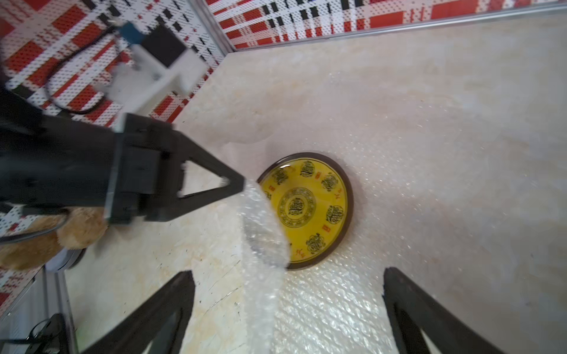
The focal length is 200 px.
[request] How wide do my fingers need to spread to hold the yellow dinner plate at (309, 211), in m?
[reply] approximately 0.104 m
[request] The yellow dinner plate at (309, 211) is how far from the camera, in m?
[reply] approximately 0.263 m
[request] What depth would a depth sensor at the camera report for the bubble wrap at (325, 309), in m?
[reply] approximately 0.208 m
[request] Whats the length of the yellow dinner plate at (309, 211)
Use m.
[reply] approximately 0.149 m
